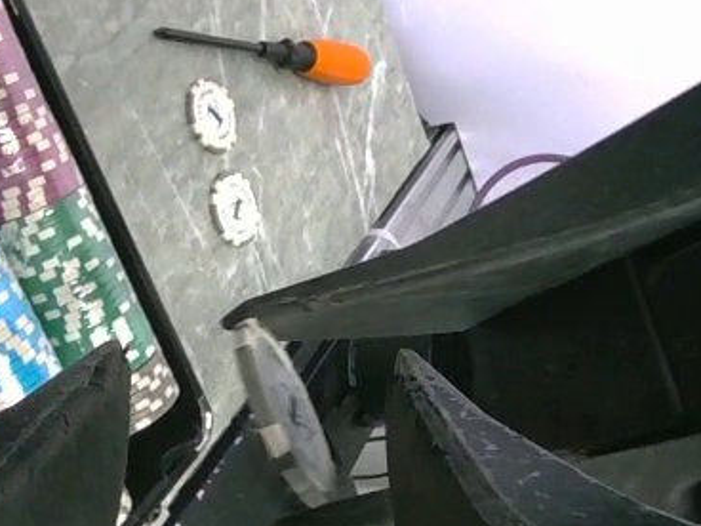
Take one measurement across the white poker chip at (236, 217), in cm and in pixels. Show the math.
Real size ~ 3.8 cm
Opposite edges: (224, 174), (244, 243)
Size in the image = sqrt((244 - 224)**2 + (243 - 174)**2) = 72 px
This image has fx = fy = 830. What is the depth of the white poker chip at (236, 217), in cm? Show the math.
Distance from the camera = focal length * real size / size in the image = 830 * 3.8 / 72 = 43.8 cm
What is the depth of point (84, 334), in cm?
28.6
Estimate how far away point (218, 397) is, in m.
0.410
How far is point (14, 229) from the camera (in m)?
0.272
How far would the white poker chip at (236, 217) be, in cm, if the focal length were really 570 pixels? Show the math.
Distance from the camera = focal length * real size / size in the image = 570 * 3.8 / 72 = 30.1 cm
